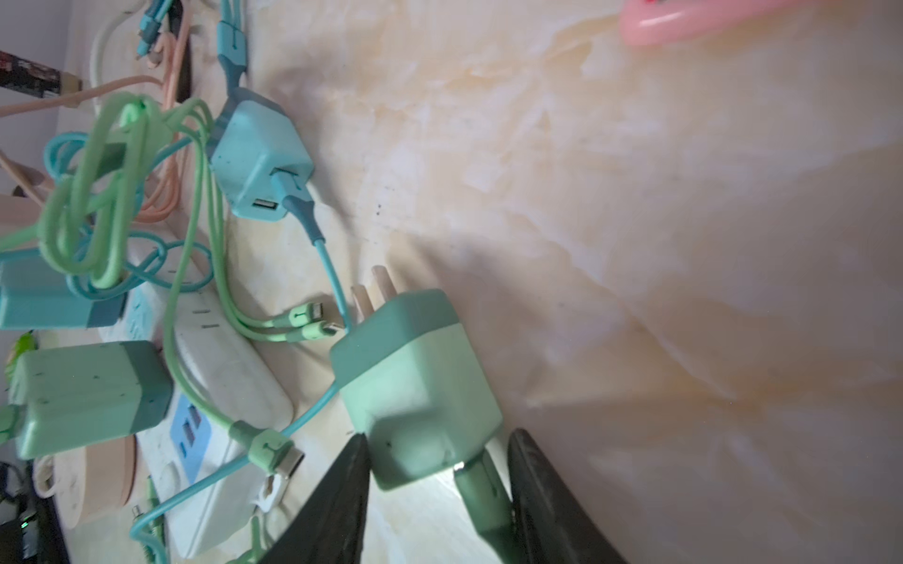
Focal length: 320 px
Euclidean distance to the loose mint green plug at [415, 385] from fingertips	26 mm.
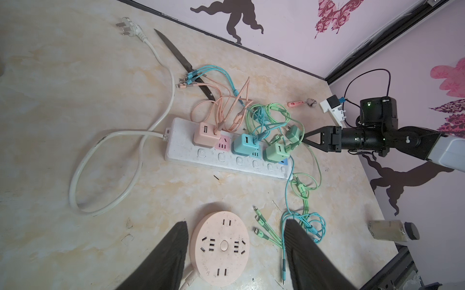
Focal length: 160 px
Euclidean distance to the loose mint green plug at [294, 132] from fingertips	307 mm.
